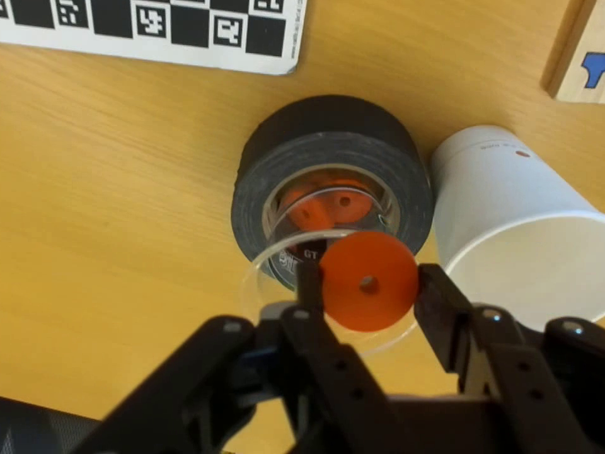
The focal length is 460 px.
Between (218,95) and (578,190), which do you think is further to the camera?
(578,190)

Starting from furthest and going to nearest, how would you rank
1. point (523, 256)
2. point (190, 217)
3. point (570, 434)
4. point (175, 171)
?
point (190, 217), point (175, 171), point (523, 256), point (570, 434)

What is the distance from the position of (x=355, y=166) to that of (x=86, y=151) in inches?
7.10

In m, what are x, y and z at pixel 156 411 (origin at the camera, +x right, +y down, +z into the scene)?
(-0.028, 0.036, 0.088)

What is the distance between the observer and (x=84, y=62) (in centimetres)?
26.5

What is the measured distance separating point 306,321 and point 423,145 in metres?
0.21

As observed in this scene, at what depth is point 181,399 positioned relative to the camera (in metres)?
0.09

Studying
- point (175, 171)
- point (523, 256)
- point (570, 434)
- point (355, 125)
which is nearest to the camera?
point (570, 434)

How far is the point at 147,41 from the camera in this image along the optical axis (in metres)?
0.24

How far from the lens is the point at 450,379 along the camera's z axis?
0.46 metres

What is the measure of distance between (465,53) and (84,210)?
27.3 cm

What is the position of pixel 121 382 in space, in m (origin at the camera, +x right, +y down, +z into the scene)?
(-0.189, 0.162, 0.475)

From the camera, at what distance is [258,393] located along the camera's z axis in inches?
4.64

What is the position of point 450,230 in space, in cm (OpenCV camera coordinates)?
(7.4, 0.2, 23.4)

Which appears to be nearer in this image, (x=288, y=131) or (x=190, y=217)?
(x=288, y=131)

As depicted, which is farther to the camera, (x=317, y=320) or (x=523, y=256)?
(x=523, y=256)

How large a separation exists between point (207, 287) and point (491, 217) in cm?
24.5

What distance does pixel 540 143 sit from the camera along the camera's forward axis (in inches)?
11.68

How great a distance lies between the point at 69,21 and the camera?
0.775 feet

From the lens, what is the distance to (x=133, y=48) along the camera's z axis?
9.72 inches

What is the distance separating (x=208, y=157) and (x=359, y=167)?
0.11m

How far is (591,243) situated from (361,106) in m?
0.14

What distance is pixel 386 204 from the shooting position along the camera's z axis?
0.27 m
